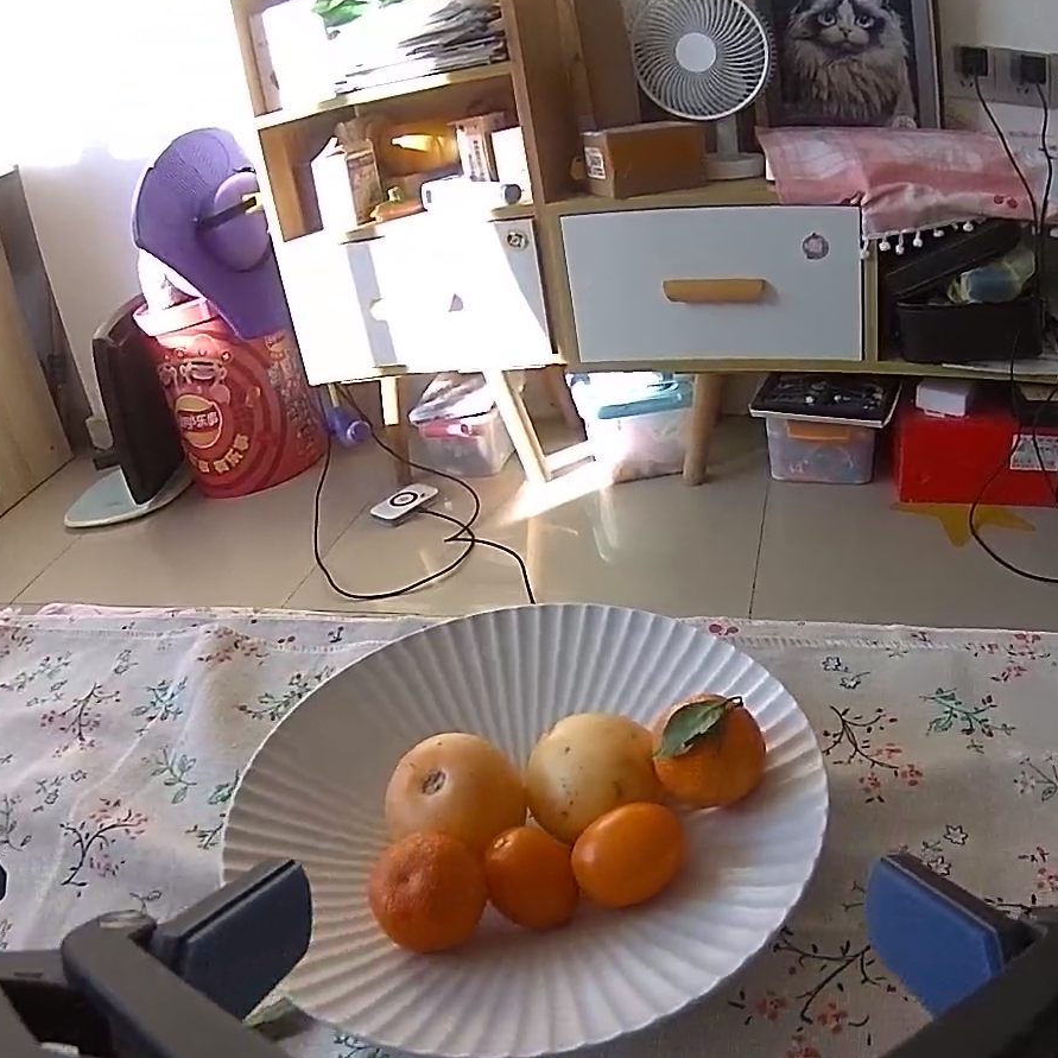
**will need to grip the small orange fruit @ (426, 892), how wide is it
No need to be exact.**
4 cm

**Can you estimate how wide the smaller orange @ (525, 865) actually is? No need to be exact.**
3 cm

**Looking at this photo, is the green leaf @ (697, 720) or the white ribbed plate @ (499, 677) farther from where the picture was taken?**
the white ribbed plate

